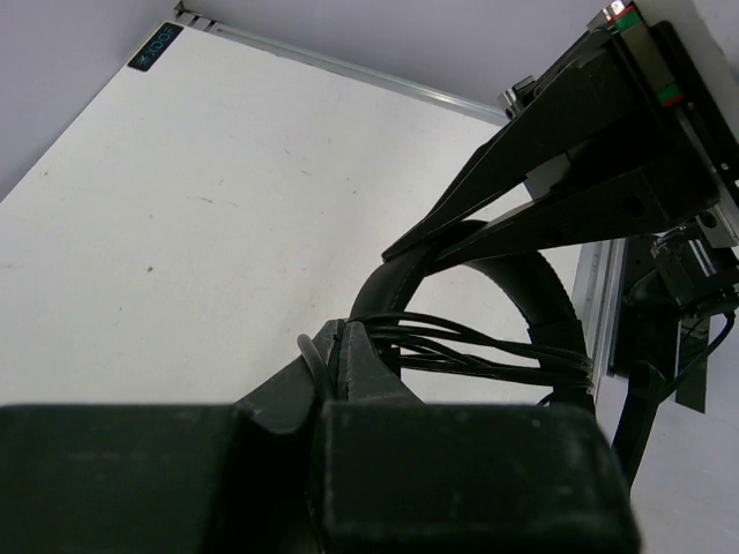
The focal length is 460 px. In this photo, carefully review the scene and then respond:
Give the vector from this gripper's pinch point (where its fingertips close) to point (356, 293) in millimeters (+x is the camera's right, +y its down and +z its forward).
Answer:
(0, -2, 388)

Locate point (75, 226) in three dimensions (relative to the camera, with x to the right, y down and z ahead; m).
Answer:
(-0.350, -0.067, 0.551)

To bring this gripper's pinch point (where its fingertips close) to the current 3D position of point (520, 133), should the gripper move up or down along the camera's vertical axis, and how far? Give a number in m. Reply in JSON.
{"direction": "up", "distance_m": 0.068}

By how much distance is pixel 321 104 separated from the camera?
2.151ft

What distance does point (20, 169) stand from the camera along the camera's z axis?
1.888 feet

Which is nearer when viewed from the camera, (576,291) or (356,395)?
(356,395)

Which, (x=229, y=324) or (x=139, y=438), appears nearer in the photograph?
(x=139, y=438)

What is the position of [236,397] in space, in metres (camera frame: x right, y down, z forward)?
(-0.132, 0.123, 0.481)

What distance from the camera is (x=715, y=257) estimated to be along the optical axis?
16.39 inches

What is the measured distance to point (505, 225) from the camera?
0.177 m

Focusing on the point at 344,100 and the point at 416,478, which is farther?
the point at 344,100

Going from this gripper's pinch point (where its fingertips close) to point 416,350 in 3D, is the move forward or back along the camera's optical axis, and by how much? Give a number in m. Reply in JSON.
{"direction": "forward", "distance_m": 0.031}

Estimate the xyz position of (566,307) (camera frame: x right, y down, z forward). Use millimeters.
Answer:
(115, 15, 252)

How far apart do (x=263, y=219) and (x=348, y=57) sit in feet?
1.114

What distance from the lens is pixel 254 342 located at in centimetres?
50.6

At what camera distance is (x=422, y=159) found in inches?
24.57

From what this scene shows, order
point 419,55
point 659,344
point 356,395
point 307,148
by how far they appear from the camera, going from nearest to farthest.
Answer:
point 356,395 → point 659,344 → point 307,148 → point 419,55

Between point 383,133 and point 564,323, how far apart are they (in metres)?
0.458

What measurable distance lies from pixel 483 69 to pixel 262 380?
537 mm

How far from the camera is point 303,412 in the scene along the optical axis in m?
0.075

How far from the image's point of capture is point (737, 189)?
13.2 cm

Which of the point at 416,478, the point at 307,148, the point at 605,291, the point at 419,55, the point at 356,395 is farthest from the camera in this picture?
the point at 419,55

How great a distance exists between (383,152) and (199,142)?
253 millimetres

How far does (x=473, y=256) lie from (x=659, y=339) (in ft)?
1.501

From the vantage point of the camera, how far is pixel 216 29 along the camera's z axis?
0.729 meters

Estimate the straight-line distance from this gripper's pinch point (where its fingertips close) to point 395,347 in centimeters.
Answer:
3.4

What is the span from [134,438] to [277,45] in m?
0.795
